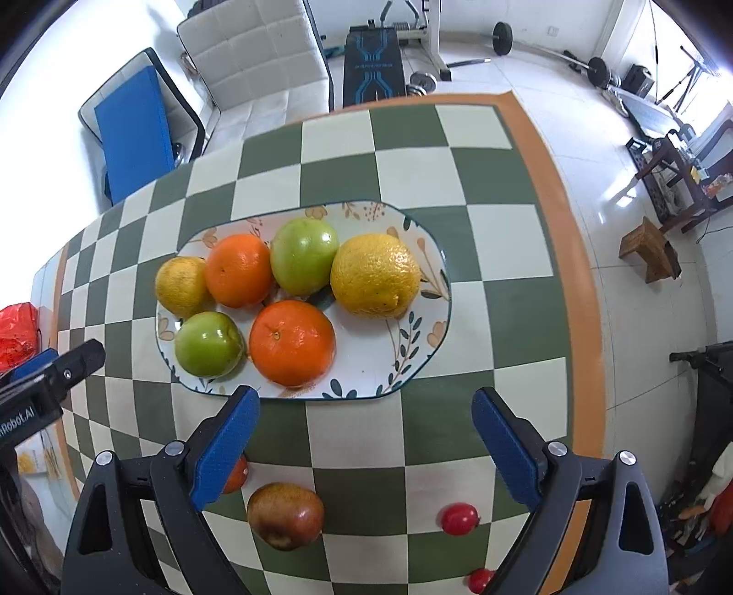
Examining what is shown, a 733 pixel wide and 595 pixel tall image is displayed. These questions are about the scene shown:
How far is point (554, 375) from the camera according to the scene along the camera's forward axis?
198 millimetres

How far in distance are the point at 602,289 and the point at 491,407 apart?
1.185 meters

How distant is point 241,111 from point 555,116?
1530mm

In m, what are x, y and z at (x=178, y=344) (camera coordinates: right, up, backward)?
(-0.144, -0.027, -0.183)

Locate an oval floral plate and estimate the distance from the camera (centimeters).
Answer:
[413,357], 19.5 centimeters

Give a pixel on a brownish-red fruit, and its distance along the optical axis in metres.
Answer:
(285, 515), 0.158 metres

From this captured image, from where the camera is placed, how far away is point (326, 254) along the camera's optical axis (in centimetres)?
19.1

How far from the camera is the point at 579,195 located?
0.911 metres

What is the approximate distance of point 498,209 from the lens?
0.228 meters

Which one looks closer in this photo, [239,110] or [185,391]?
[185,391]

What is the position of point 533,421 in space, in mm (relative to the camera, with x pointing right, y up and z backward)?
(142, -94, -194)

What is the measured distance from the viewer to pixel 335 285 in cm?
18.2

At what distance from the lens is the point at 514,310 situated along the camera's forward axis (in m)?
0.212

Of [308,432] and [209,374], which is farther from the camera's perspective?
[308,432]

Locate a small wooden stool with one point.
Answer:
(648,249)

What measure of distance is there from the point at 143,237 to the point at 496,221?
414mm

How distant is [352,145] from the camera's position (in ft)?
0.846

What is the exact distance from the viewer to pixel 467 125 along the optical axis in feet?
0.812

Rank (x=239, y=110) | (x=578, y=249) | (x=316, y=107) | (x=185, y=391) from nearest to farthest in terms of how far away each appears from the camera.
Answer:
(x=578, y=249) → (x=185, y=391) → (x=316, y=107) → (x=239, y=110)

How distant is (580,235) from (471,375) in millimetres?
179
